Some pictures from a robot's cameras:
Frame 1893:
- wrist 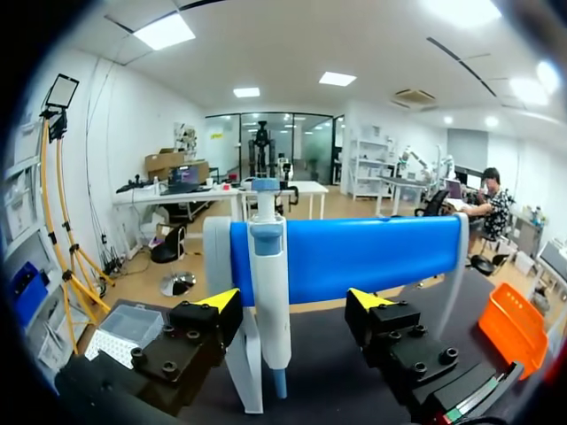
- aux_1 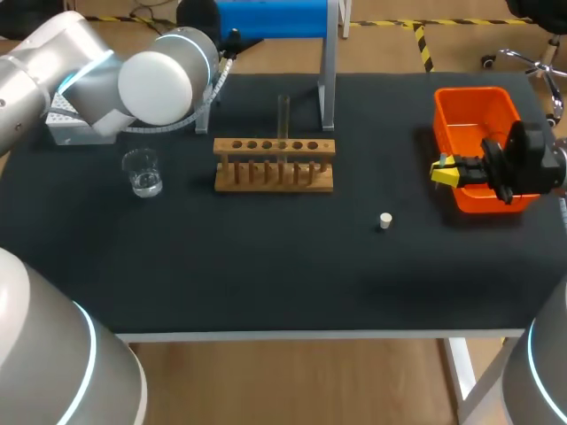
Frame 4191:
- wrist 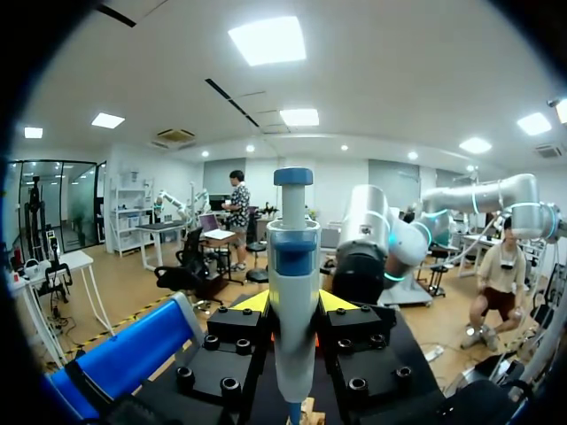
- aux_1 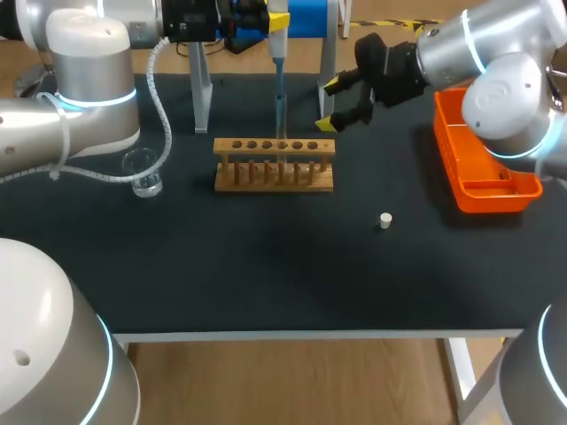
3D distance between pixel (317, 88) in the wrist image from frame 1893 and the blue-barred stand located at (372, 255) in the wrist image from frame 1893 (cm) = 445
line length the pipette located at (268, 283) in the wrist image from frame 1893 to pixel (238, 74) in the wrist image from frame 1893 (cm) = 385
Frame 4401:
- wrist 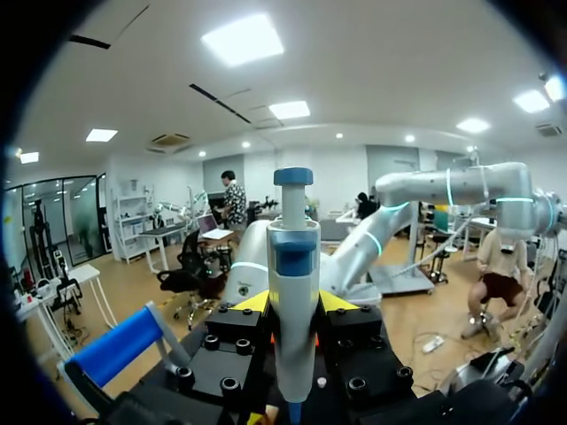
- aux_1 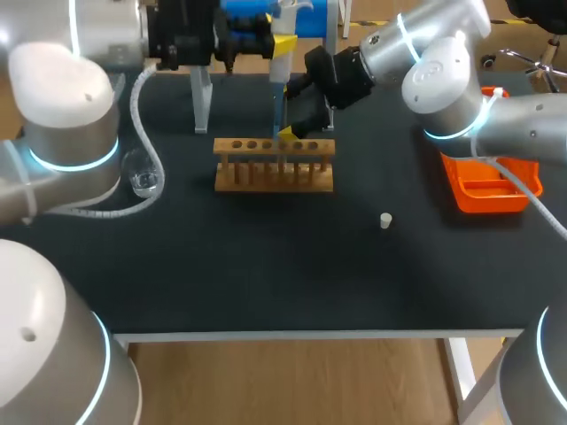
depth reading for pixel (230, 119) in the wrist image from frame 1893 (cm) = 482
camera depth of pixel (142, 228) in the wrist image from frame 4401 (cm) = 352
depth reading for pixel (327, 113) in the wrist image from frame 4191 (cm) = 269
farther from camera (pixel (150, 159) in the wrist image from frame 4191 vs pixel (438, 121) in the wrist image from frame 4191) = pixel (150, 159) in the wrist image from frame 4191
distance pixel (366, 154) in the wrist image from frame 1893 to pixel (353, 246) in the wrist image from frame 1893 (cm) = 475
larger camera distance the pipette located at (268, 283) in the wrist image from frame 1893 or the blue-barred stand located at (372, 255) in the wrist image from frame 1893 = blue-barred stand
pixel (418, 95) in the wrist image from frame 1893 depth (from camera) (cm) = 250
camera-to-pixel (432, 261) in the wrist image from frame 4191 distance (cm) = 338
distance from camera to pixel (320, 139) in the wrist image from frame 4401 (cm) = 442
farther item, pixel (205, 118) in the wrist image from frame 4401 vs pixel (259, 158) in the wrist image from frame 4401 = pixel (259, 158) in the wrist image from frame 4401
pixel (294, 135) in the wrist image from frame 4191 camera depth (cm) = 362
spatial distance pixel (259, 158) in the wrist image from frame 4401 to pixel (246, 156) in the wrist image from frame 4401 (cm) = 44
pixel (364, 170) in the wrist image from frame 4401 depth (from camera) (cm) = 495
